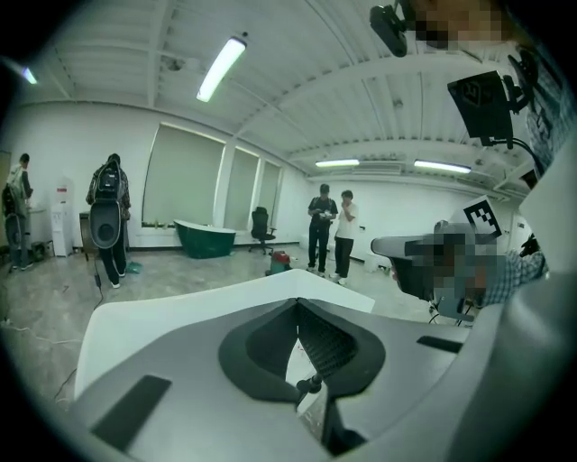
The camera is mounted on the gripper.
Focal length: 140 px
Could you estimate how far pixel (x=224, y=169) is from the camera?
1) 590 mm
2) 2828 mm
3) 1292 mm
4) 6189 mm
2
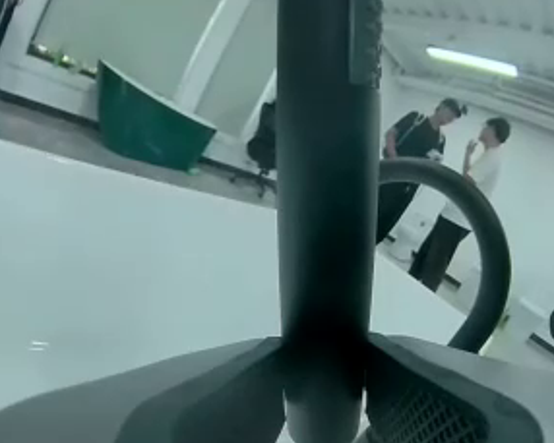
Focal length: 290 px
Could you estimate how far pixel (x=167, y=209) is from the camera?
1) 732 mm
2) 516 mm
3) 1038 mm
1
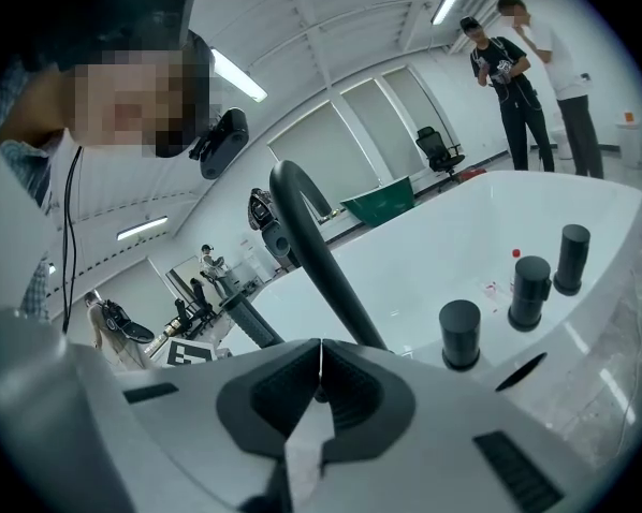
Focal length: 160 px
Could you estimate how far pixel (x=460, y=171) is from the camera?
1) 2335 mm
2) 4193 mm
1
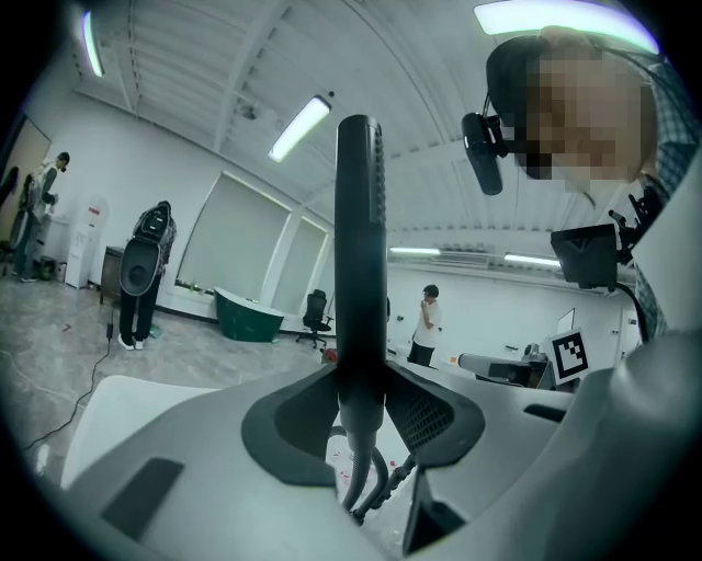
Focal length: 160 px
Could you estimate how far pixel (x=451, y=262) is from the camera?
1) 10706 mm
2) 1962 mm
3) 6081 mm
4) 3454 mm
4
